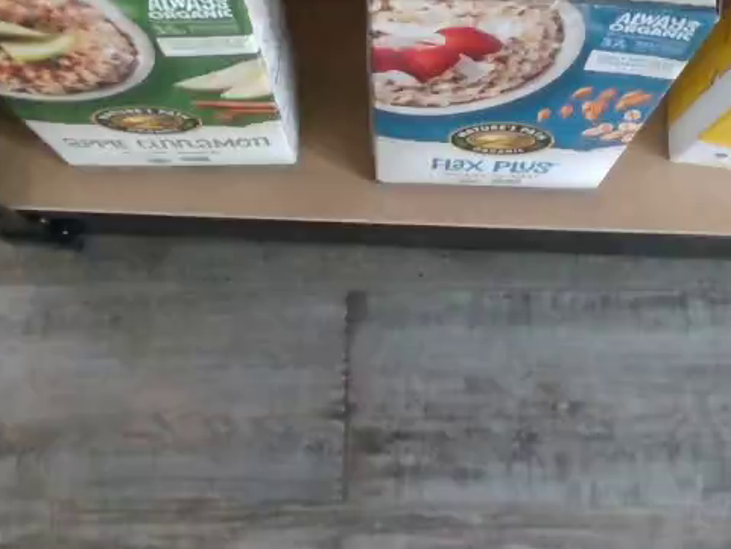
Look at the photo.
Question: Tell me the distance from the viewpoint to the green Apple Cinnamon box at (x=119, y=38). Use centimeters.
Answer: The green Apple Cinnamon box at (x=119, y=38) sits 35.7 cm from the camera.

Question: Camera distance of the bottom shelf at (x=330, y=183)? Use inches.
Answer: From the viewpoint of this photo, the bottom shelf at (x=330, y=183) is 20.5 in away.

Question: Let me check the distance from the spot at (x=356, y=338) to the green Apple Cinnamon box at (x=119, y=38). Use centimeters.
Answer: Straight-line distance, the spot at (x=356, y=338) to the green Apple Cinnamon box at (x=119, y=38): 27.7 cm.

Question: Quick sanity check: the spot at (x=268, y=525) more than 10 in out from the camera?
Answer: yes

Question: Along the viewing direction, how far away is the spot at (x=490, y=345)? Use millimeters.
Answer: Relative to the camera, the spot at (x=490, y=345) sits at a depth of 580 mm.

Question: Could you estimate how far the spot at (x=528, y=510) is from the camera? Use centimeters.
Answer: Relative to the camera, the spot at (x=528, y=510) sits at a depth of 56.4 cm.

